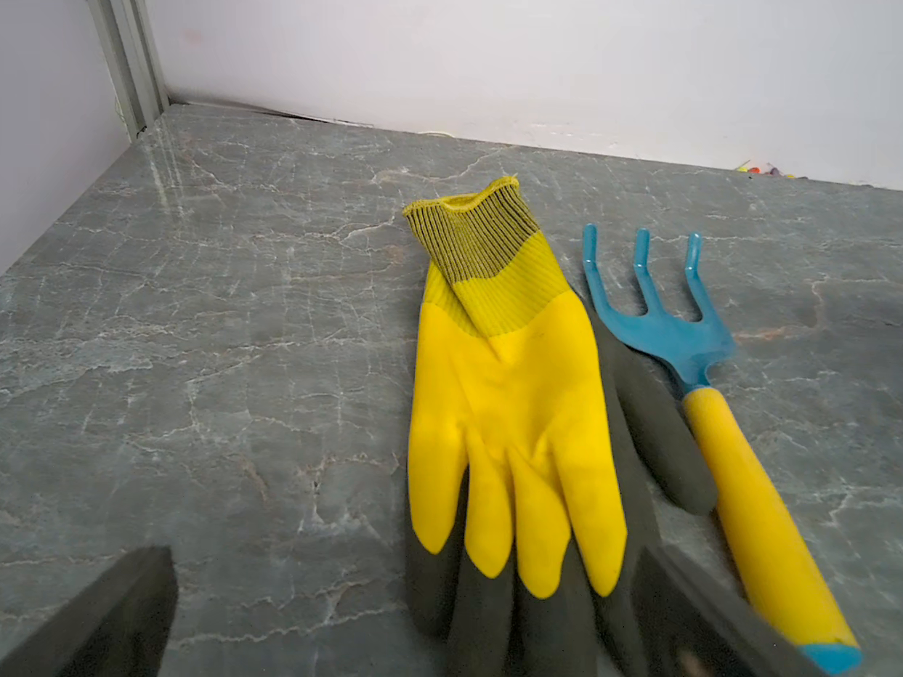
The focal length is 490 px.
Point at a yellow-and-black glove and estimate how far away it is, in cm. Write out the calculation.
Position in the image: (516, 453)
Opposite edges: (408, 457), (698, 454)
Span in pixels = √((698 - 408)² + (457 - 454)²) = 290 px
Physical span ≈ 12.0 cm
Distance = focal length × physical span / span in pixels = 490 × 12.0 / 290 = 20.3 cm
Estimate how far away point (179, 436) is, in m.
0.22
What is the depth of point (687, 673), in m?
0.08
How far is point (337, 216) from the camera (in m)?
0.34
